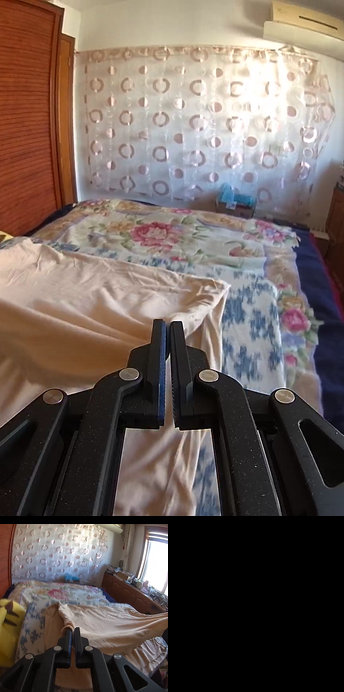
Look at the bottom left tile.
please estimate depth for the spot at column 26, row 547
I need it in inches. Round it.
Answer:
52in
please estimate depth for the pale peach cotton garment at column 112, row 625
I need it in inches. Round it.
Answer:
15in
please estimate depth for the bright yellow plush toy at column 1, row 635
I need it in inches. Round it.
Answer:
10in
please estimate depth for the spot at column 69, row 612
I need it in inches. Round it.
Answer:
15in
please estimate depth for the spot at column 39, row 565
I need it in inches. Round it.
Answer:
66in
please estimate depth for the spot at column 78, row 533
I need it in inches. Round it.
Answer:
61in
